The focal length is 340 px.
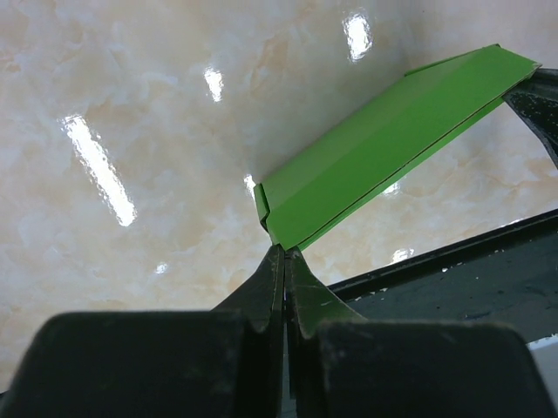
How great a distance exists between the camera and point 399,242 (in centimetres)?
27.2

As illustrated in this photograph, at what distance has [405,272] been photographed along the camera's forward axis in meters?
0.28

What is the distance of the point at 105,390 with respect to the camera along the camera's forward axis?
0.03m

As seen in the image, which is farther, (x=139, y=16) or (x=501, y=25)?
(x=501, y=25)

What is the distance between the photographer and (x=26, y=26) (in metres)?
0.19

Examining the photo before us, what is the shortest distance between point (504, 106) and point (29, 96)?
12.23 inches

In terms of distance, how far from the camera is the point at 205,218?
244 millimetres

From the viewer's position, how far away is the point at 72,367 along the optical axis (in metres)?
0.03

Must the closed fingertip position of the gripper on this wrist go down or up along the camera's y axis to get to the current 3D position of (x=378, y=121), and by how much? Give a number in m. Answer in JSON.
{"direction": "up", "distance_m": 0.062}

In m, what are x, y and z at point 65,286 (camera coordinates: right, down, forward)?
(-0.162, 0.057, 0.251)

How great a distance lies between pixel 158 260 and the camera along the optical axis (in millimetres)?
253

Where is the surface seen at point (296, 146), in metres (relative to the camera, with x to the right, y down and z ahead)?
(0.009, -0.043, 0.232)

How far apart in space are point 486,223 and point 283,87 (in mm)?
197

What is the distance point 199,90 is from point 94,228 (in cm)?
12.1

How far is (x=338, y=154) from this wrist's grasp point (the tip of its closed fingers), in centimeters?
5.3

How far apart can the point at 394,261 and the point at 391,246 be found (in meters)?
0.01

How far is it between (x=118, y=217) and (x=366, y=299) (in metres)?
0.20

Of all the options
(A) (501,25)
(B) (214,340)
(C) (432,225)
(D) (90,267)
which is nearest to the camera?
(B) (214,340)

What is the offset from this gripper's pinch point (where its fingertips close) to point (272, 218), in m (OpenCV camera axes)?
(-0.006, -0.015, 0.001)

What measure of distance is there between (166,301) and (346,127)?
0.618 ft

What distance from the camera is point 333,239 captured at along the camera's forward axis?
0.26 m

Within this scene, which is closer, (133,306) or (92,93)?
(92,93)

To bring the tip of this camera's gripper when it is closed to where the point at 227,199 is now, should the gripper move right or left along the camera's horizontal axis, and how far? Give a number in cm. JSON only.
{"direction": "left", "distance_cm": 4.1}

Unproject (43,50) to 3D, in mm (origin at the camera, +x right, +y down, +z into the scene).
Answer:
(-138, -91, 193)

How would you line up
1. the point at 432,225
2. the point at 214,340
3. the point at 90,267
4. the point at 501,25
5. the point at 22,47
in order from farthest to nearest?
the point at 432,225, the point at 90,267, the point at 501,25, the point at 22,47, the point at 214,340

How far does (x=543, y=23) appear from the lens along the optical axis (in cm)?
22.1

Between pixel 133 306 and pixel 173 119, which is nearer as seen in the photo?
pixel 173 119
